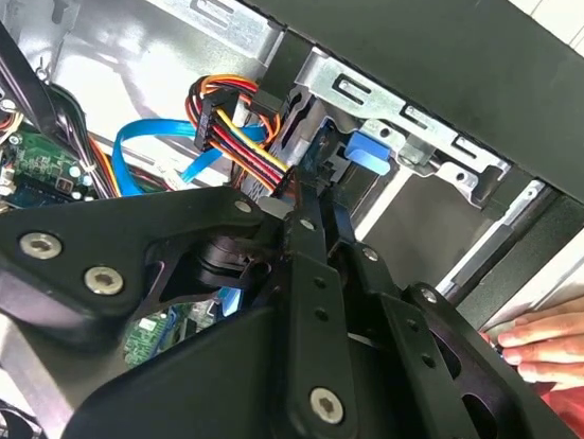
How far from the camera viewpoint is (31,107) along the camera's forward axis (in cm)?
17.4

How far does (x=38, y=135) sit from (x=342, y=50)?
0.252 m

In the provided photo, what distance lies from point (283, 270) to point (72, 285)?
0.044m

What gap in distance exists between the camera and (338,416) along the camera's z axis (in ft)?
0.203

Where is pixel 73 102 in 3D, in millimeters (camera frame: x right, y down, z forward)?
(-120, -64, 227)

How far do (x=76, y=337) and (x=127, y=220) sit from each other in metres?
0.026

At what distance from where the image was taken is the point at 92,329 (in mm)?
64

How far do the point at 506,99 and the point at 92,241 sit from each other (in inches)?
4.87

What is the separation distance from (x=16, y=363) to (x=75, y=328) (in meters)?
0.013

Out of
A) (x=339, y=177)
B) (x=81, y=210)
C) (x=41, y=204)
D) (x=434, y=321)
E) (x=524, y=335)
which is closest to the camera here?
(x=81, y=210)

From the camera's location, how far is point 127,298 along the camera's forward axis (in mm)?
68

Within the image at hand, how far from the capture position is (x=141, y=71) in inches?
11.11

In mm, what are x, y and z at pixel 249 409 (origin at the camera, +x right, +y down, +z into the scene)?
(-6, 29, 63)

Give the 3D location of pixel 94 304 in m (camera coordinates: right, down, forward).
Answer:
(-0.030, 0.013, 0.064)

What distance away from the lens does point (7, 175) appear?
0.289 metres

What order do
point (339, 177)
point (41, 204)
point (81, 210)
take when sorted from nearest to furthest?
point (81, 210), point (339, 177), point (41, 204)

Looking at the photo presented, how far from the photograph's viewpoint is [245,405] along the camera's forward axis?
0.209 feet

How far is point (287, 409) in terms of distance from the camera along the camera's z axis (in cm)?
5.9

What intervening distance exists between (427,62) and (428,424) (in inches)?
3.89

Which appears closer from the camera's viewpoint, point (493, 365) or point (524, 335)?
point (493, 365)

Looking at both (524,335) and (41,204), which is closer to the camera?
(41,204)

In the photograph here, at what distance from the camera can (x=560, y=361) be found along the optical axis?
14.88 inches

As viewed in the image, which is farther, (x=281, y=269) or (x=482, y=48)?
(x=482, y=48)
